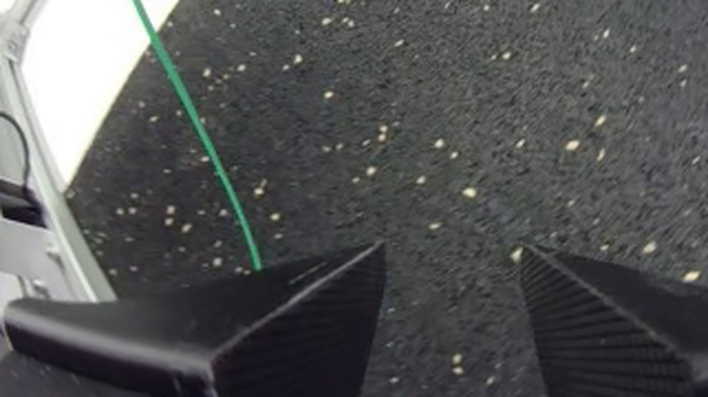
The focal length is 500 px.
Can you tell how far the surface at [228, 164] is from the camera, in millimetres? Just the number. 339
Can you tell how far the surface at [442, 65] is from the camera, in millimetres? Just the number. 278
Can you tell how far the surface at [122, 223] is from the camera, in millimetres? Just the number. 386
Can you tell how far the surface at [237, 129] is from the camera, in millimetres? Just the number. 341
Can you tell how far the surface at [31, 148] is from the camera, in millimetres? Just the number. 466
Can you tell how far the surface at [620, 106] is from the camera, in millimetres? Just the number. 227
